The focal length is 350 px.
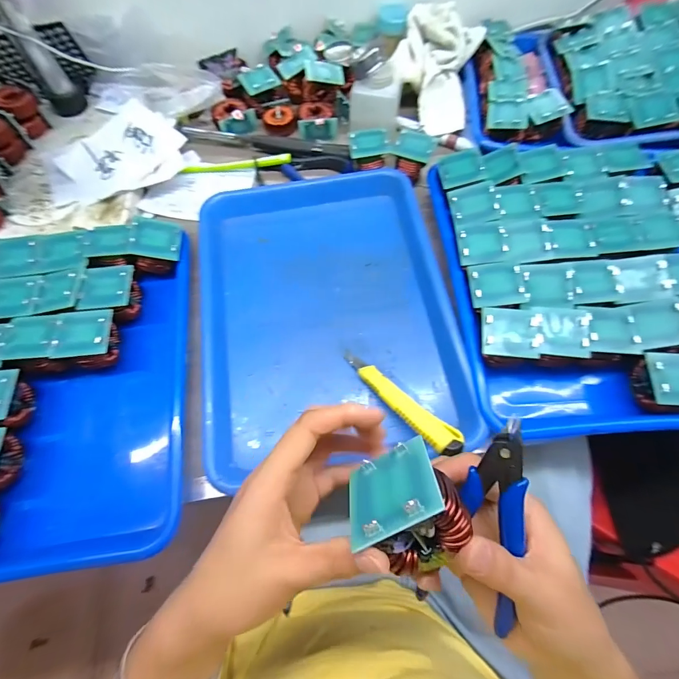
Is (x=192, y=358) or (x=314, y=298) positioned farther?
(x=314, y=298)

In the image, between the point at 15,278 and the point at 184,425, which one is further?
the point at 15,278

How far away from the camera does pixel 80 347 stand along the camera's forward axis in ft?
1.051

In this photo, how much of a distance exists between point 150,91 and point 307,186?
273mm

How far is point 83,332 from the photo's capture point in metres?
0.323

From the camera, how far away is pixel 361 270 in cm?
39.9

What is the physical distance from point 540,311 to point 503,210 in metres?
0.121

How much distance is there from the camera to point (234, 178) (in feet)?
1.513

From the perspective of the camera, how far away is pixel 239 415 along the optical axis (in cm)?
33.0

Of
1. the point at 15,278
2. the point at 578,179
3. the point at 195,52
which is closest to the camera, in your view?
the point at 15,278

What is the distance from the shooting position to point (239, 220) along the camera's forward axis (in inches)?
16.00

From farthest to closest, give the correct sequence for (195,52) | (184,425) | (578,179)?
1. (195,52)
2. (578,179)
3. (184,425)

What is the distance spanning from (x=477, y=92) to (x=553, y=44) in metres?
0.150

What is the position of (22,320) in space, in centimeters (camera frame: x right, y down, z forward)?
(-29.8, -1.8, 32.8)

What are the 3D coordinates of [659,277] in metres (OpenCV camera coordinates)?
(0.303, -0.059, 0.330)

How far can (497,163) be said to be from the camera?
38.8 centimetres

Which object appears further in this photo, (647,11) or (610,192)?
(647,11)

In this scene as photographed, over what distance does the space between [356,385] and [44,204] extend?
0.429 m

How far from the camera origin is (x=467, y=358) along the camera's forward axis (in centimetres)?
32.3

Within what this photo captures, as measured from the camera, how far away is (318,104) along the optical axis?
0.480m

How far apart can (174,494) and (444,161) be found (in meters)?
0.439

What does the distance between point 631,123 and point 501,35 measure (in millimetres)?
223

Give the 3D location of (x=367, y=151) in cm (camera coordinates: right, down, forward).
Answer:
(3.3, -22.6, 42.0)
